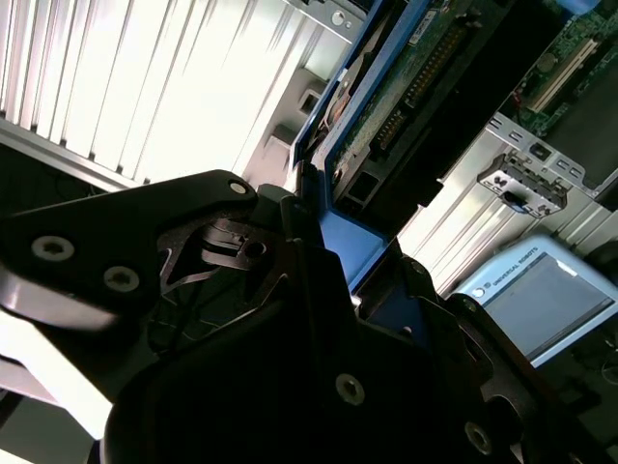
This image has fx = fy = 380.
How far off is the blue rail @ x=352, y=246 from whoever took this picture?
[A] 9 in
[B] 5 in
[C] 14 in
[B]
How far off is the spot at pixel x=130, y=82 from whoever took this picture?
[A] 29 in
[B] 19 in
[B]
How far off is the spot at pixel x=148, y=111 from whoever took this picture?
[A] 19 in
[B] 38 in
[A]
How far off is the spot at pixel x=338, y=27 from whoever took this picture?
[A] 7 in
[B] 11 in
[B]
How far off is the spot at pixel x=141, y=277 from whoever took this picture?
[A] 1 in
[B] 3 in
[B]
